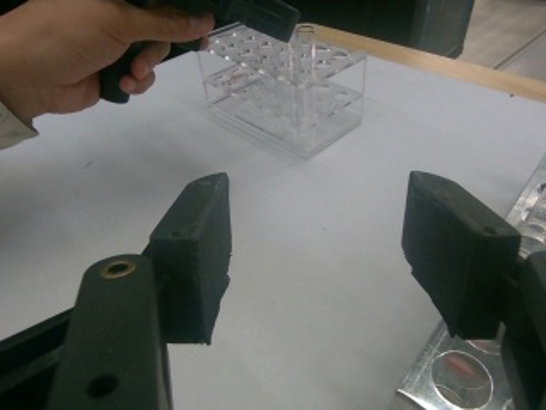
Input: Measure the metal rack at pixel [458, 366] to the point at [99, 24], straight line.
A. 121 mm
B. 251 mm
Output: B
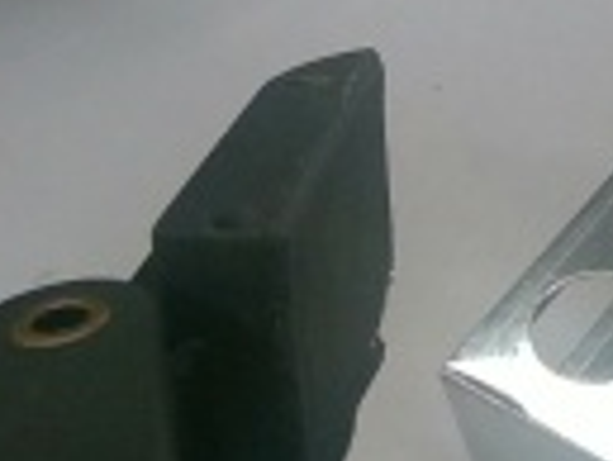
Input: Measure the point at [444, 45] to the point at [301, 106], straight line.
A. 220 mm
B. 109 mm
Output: A
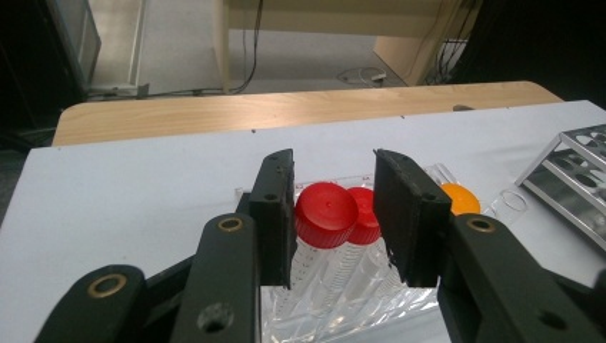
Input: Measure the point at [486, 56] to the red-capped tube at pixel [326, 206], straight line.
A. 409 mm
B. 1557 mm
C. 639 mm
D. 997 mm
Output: B
